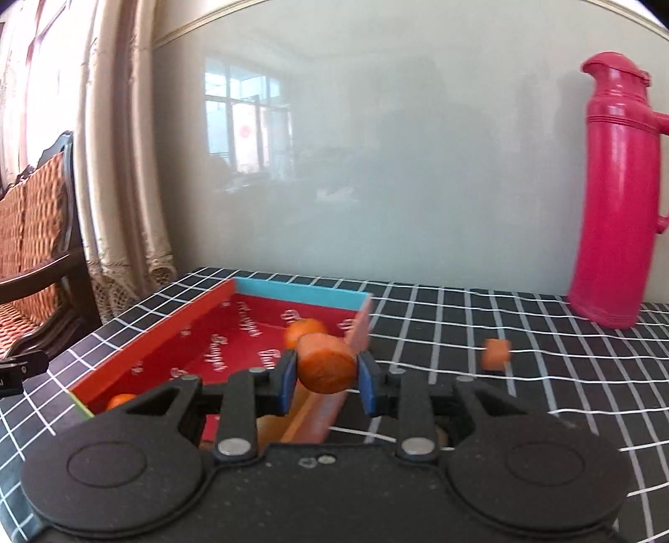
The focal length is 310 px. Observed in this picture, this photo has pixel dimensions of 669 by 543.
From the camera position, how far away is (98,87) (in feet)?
1.312

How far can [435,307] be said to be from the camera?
395 millimetres

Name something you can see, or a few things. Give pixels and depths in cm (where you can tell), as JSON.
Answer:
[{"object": "pale wall panel", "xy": [397, 146], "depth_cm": 43.6}, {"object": "pink thermos flask", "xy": [612, 200]}]

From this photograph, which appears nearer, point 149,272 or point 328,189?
point 328,189

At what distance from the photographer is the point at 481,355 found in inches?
11.53

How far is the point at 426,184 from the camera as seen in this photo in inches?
17.43

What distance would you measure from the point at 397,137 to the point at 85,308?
2.598ft

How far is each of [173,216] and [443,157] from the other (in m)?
0.568

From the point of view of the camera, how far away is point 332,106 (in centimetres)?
44.3

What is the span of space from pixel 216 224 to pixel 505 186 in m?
0.538

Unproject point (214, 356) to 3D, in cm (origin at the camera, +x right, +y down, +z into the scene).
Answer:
(-12.0, 7.7, 30.9)

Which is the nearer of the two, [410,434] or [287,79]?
[410,434]

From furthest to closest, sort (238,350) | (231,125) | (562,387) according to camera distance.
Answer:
(231,125), (238,350), (562,387)

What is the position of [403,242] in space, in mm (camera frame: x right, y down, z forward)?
(121, -67, 488)

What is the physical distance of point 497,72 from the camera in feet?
1.096

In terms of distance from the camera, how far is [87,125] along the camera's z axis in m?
0.425

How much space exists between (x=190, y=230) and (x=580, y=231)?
2.465 ft

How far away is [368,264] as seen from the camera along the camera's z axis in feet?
1.711
